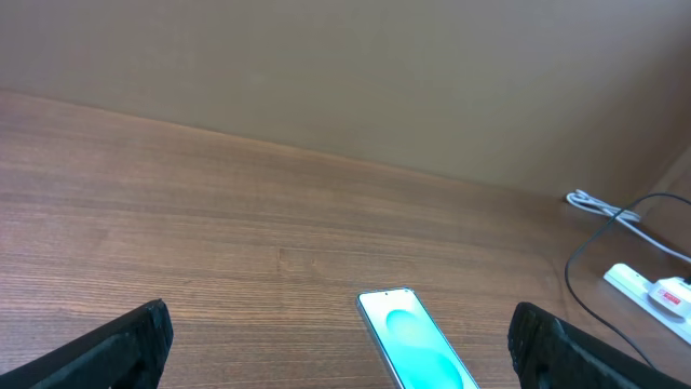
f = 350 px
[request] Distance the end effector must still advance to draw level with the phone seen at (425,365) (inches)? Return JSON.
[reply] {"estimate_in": 5.3}
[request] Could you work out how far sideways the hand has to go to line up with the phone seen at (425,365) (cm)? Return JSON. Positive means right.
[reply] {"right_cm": 7.0}
